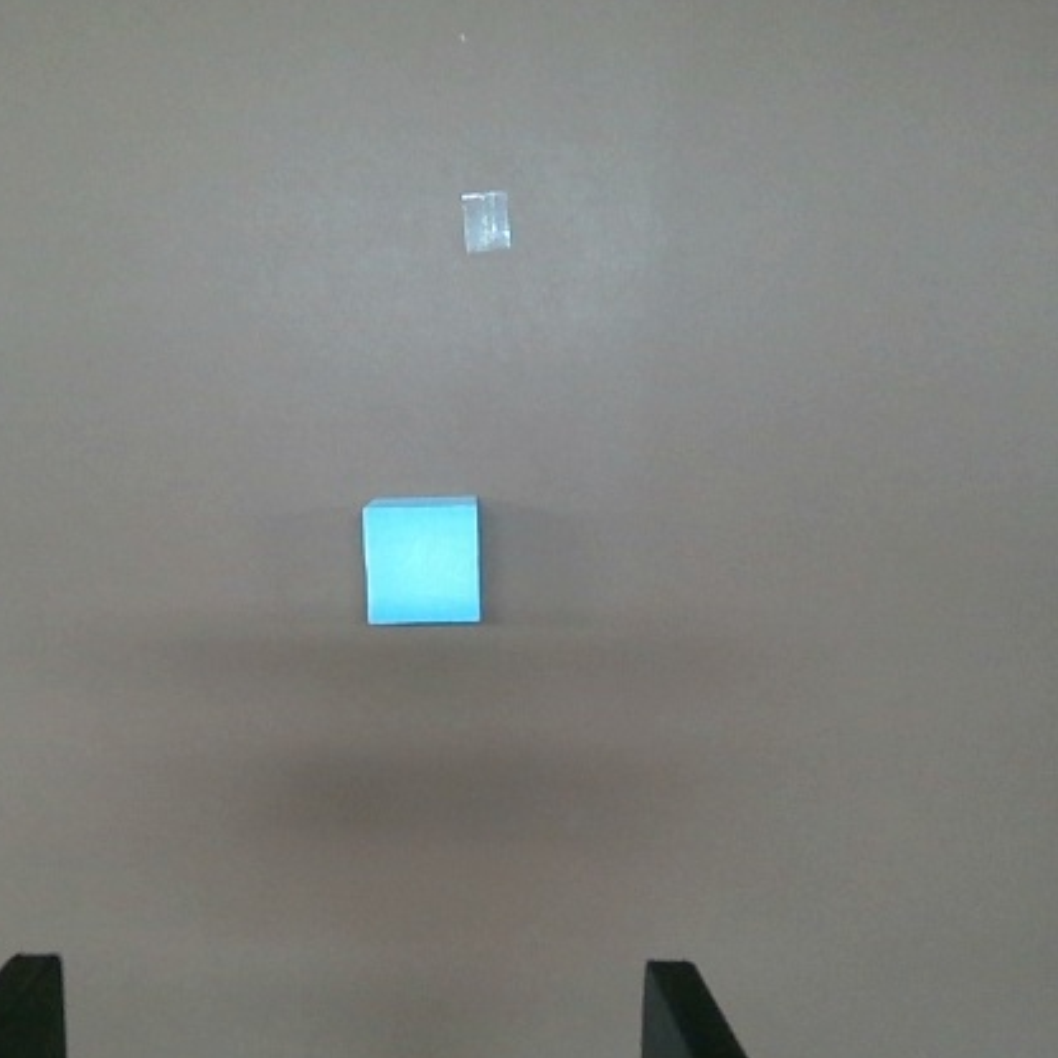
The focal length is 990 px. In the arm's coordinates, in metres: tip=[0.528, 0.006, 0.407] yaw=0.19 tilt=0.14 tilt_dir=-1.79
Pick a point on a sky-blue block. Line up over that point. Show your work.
Sky-blue block: pixel (419, 539)
Going straight down, the gripper lands at: (440, 565)
Gap right in the picture: about -0.011 m
Gap up in the picture: about 0.014 m
Picture right, in the arm's axes = (cos(yaw), sin(yaw)) = (cos(0.19), sin(0.19)) = (0.982, 0.189)
Picture up, in the arm's axes = (-sin(yaw), cos(yaw)) = (-0.189, 0.982)
Move = gap right * picture right + gap up * picture up = -0.011 * (0.982, 0.189) + 0.014 * (-0.189, 0.982) = (-0.013, 0.012) m
Target = tip + move = (0.528, 0.006) + (-0.013, 0.012) = (0.515, 0.018) m
Distance to move = sqrt((-0.013)^2 + 0.012^2) = 0.018 m
Already lined up (within 0.02 m)? 0.018 < 0.02, so yes
